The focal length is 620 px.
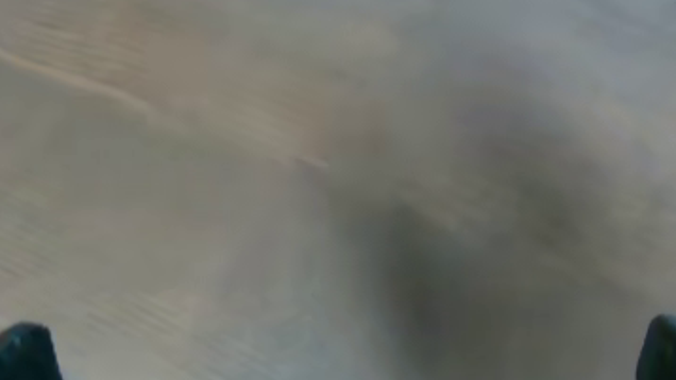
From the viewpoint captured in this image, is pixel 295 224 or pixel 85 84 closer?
pixel 295 224

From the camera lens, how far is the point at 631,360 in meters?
0.366

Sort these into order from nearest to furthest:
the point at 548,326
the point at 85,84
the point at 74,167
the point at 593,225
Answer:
the point at 548,326 → the point at 593,225 → the point at 74,167 → the point at 85,84

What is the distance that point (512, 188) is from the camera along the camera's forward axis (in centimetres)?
42.1

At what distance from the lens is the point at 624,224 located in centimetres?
40.4

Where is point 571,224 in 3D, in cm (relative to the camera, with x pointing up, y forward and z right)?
(-2.2, 40.6, 15.3)

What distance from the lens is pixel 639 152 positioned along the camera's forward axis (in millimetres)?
427

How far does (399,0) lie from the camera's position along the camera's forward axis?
504mm

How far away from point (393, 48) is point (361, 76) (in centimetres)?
3.8

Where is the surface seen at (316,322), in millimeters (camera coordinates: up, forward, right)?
(-81, 388, -14)

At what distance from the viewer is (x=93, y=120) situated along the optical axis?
0.468m

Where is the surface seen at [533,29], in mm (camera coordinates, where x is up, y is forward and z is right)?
(128, 482, 156)

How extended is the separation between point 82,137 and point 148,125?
0.167ft

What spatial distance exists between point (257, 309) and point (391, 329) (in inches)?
3.33

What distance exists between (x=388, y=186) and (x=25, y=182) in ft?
0.867

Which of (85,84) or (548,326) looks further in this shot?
(85,84)

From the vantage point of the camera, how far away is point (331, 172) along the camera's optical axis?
43.5cm

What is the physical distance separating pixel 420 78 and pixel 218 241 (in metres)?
0.194

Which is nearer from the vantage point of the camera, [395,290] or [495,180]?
[395,290]

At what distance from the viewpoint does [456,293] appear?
0.390 meters

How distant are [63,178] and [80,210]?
32 millimetres

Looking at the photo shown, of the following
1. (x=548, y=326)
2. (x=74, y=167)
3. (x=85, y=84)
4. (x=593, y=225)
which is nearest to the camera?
(x=548, y=326)

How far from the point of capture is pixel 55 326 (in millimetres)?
397
